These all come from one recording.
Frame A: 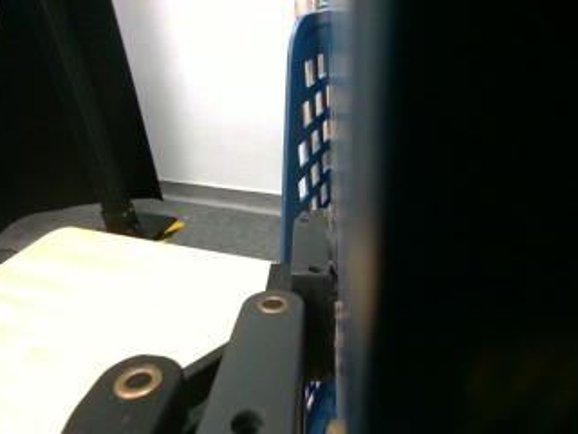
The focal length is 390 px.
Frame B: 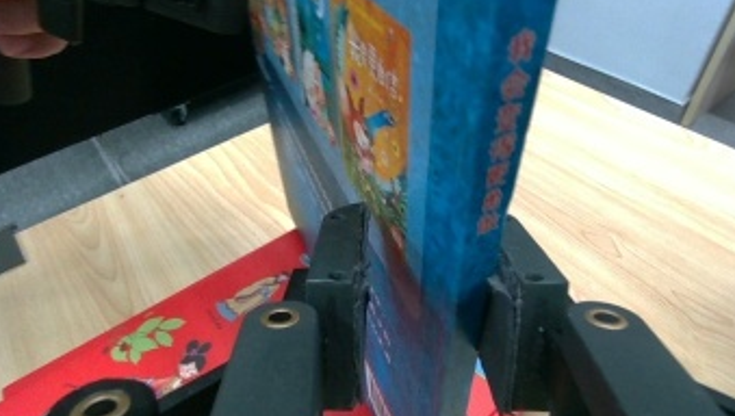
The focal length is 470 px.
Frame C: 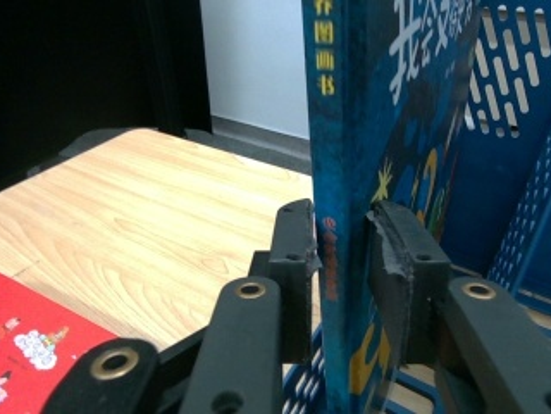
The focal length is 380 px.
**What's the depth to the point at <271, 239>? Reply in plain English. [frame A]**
The depth at the point at <271, 239> is 154 cm.

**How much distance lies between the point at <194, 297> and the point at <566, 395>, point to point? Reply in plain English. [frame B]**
The Euclidean distance from the point at <194, 297> to the point at <566, 395> measures 25 cm.

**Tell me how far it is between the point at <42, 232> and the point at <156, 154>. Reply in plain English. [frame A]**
The point at <42, 232> and the point at <156, 154> sit about 56 cm from each other.

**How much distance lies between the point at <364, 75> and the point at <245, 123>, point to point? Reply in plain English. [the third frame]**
The distance from the point at <364, 75> to the point at <245, 123> is 180 cm.

